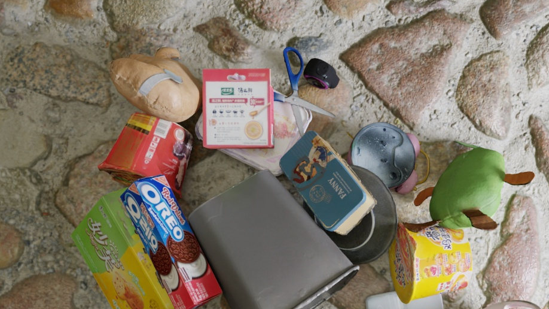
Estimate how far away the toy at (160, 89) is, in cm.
91.1
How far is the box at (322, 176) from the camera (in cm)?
88.5
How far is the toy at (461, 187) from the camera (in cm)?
92.0
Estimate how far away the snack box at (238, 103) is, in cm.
90.8
